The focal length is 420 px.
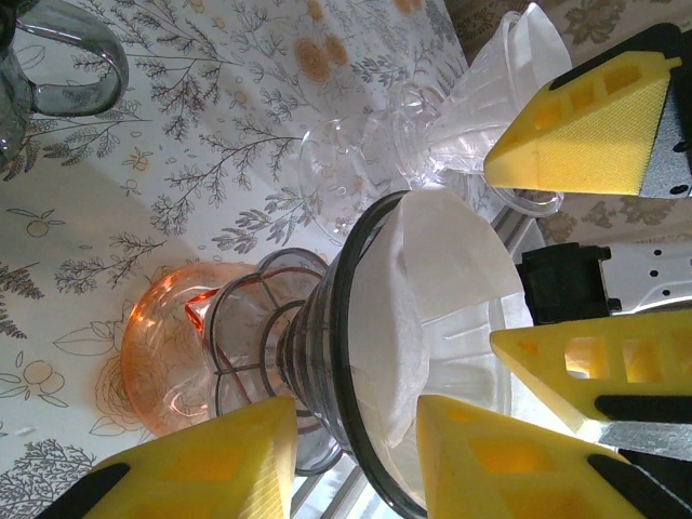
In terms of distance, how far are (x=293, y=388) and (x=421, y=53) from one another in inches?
18.90

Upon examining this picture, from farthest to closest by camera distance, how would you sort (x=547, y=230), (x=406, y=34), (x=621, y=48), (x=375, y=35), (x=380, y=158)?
(x=547, y=230)
(x=406, y=34)
(x=375, y=35)
(x=380, y=158)
(x=621, y=48)

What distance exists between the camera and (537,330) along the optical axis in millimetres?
118

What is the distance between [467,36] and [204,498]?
0.74 m

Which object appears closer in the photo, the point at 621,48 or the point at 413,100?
the point at 621,48

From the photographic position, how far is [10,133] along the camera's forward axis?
0.18m

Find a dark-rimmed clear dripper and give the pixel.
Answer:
(344, 324)

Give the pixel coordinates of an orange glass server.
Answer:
(162, 346)

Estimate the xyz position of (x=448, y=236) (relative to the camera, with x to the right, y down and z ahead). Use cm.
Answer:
(3.7, -0.9, 15.8)

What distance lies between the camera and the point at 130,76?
244mm

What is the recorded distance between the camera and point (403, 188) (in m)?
0.43

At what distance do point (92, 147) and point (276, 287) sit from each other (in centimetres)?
13.4

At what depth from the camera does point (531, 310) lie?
1.394 ft

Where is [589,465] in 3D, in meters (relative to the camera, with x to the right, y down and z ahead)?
(0.035, 0.030, 0.061)

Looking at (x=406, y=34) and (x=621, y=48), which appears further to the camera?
(x=406, y=34)

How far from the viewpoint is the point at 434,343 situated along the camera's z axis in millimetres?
179

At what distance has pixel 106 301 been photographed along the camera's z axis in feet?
0.70

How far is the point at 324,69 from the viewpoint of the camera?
376 mm

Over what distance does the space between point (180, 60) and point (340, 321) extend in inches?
9.64
